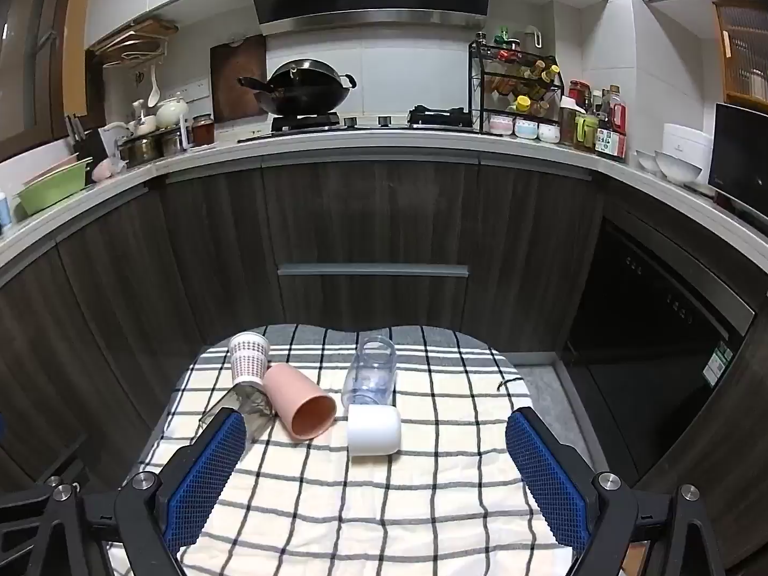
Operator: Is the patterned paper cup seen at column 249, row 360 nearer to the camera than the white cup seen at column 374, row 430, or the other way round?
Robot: white cup
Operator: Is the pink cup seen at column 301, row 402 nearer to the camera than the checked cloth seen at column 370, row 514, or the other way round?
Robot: checked cloth
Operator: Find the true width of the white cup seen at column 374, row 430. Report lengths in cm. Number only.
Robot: 6.7
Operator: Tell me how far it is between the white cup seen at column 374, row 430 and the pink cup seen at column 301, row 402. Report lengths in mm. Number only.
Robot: 100
